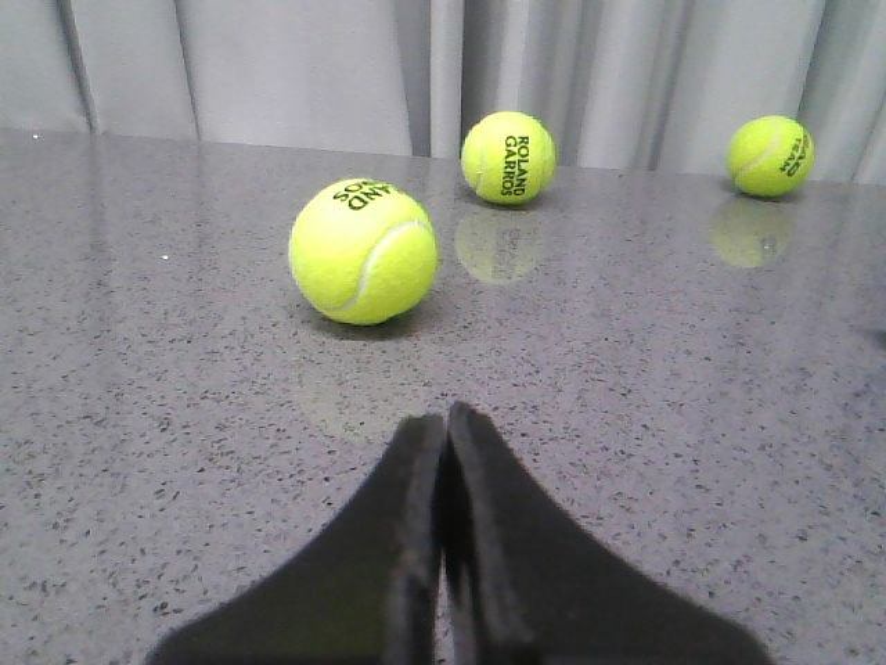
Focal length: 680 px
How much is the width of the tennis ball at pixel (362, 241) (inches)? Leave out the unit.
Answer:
2.6
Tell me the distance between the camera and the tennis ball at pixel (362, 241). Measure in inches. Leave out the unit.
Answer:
11.3
